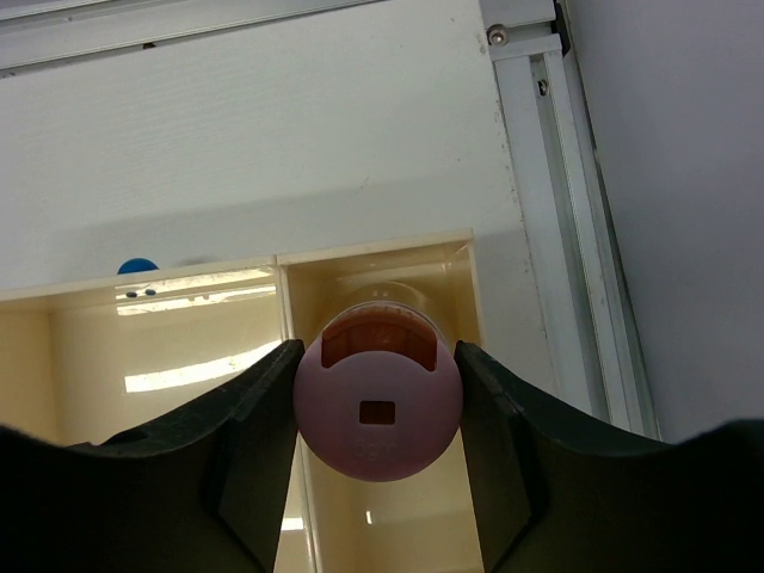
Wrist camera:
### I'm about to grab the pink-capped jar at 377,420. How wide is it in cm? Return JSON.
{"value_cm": 5}

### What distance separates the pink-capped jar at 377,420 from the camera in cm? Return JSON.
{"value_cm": 12}

